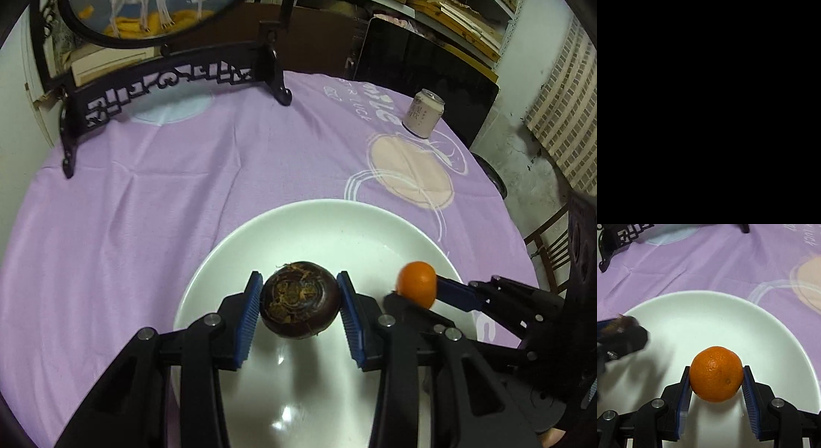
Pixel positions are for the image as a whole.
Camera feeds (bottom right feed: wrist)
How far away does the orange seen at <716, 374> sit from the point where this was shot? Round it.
4 inches.
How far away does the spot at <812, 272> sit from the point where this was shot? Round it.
9 inches.
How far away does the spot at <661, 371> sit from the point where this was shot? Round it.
7 inches.
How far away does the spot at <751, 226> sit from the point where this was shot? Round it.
13 inches.
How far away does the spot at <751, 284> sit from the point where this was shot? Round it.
9 inches.
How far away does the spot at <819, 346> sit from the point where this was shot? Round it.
6 inches.
